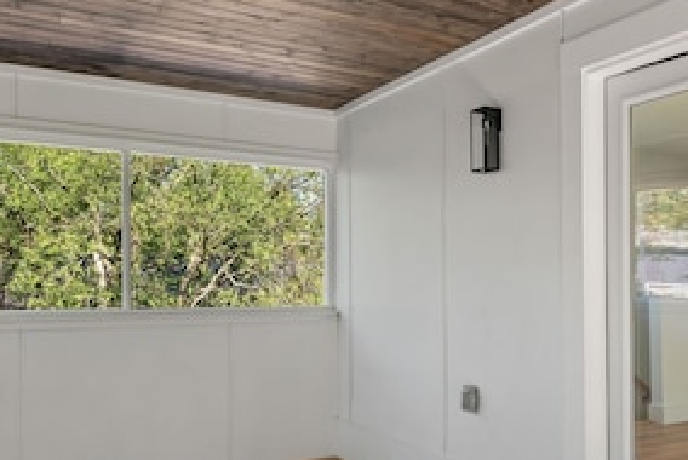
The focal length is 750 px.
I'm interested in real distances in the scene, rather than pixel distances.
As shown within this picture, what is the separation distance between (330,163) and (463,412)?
2.38 metres

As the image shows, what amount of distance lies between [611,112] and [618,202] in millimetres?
424

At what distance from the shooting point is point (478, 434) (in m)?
4.10

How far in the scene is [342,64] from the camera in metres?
4.70

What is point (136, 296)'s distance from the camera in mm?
5245

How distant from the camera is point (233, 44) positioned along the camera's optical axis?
438 centimetres

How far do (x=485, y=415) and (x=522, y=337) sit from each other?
1.77 ft

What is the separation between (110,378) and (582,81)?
3.49m

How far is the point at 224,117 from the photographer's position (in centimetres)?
550

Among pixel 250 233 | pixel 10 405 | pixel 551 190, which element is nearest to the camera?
pixel 551 190

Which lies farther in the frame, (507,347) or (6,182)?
(6,182)

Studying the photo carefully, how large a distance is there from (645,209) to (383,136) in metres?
2.28

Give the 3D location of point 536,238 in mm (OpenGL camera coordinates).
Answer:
(992, -46, -3746)

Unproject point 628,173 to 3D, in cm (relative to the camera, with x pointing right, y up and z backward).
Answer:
(132, 26, -335)

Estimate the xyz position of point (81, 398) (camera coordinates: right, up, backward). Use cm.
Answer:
(-164, -108, -498)

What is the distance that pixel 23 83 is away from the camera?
4970 millimetres

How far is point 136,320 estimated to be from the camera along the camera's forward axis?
5.17 m

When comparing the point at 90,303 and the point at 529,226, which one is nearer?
the point at 529,226

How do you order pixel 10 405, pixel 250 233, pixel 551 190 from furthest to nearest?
pixel 250 233
pixel 10 405
pixel 551 190

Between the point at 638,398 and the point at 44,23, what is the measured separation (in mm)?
3468

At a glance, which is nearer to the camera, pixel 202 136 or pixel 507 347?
pixel 507 347

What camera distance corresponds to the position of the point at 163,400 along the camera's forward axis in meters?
5.17

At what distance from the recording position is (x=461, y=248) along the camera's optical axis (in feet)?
14.2
